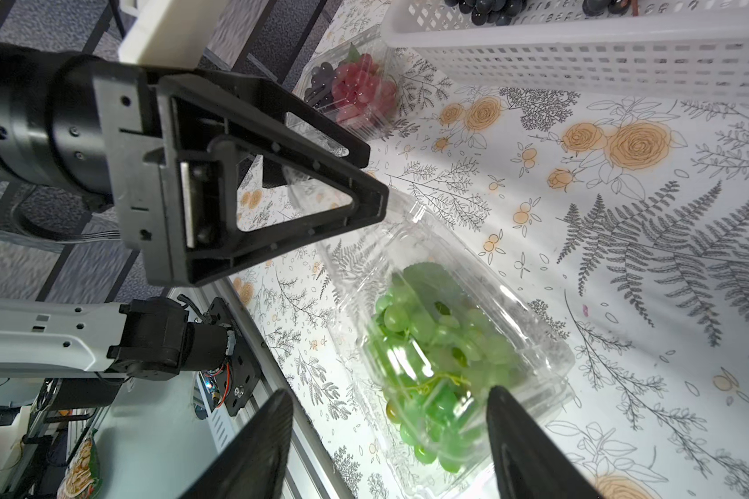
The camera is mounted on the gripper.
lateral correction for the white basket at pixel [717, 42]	Right.
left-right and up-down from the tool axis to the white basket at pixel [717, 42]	Right 6.3 in and up 4.0 in.
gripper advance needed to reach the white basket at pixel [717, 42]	4.3 in.
